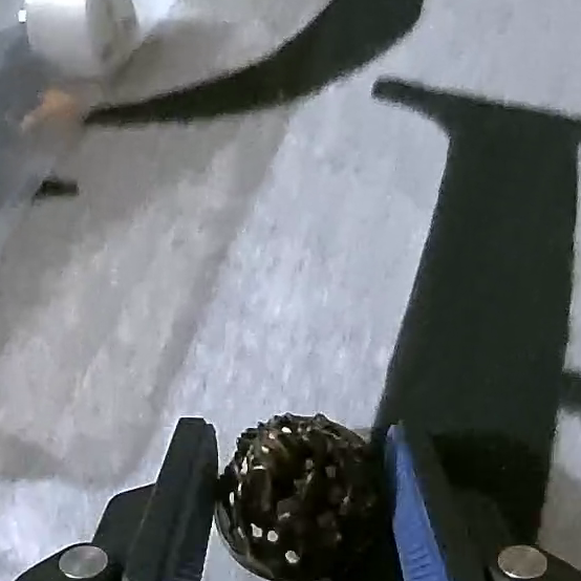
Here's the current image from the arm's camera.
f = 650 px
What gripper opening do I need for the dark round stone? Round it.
I'd say 3 cm.

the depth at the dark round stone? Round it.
Approximately 11 cm.

